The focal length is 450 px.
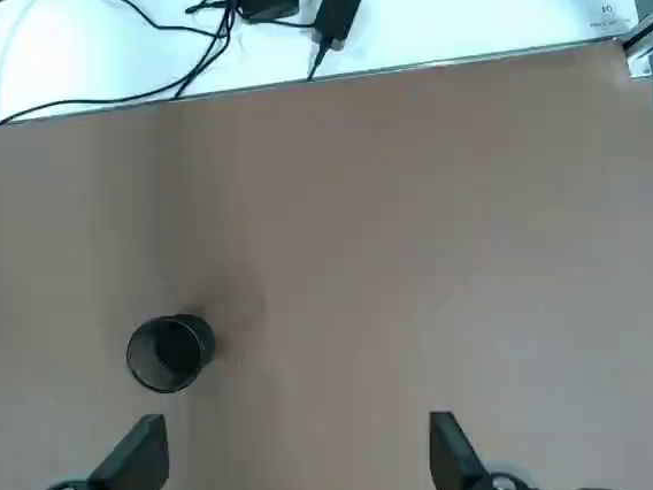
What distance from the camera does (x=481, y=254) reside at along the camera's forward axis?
2.126 feet

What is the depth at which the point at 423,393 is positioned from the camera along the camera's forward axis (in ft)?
2.047

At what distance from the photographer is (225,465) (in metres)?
0.600

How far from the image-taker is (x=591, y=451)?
62.8 centimetres

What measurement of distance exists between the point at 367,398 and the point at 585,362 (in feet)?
1.067

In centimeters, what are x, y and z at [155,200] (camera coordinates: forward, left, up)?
(63.0, 24.1, 6.2)

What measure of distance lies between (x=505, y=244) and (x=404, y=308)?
17.8 cm

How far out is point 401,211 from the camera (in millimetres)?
648

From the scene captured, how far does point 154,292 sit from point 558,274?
58.2 cm

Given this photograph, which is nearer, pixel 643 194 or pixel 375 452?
pixel 375 452

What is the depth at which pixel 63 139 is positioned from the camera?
0.632m

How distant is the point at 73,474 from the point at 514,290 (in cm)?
66.6

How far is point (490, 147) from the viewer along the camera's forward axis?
665 millimetres

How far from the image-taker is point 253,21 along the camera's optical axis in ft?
2.184

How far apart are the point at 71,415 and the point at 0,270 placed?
22.3 centimetres

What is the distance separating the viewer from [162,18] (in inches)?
25.97

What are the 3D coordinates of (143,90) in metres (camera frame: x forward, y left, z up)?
(0.648, 0.265, 0.223)

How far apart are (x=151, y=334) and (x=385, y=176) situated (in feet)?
1.279

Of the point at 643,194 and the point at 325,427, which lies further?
the point at 643,194

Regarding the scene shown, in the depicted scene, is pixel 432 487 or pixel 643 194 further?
pixel 643 194

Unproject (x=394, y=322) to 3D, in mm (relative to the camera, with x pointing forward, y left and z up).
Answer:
(632, -98, -111)
